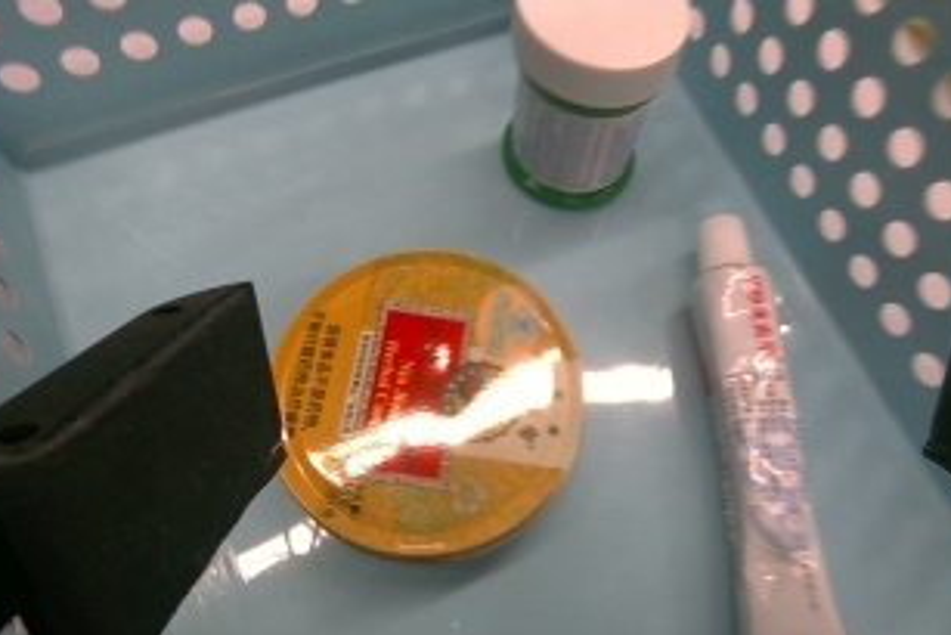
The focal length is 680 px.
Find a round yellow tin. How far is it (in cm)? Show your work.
Location: (425, 360)
Endpoints: (427, 252), (427, 556)
Size in the image = 556 - 252 = 304 px
Real size ≈ 6.9 cm
Depth = focal length * real size / size in the image = 680 * 6.9 / 304 = 15.4 cm
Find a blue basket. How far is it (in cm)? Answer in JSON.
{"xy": [171, 147], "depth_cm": 19.1}
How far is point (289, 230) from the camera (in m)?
0.184
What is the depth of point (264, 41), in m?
0.192
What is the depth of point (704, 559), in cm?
16.5
